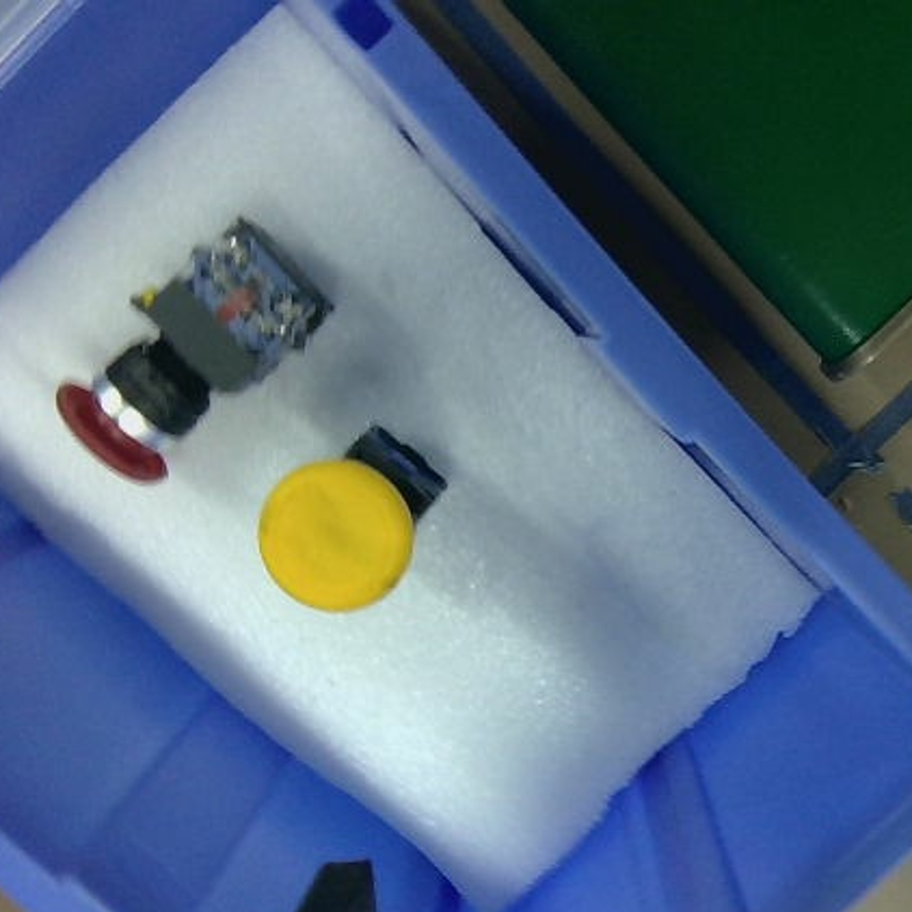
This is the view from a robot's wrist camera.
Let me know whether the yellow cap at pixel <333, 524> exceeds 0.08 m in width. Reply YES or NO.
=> NO
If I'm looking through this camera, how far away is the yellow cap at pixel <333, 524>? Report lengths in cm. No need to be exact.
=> It's about 26 cm away.
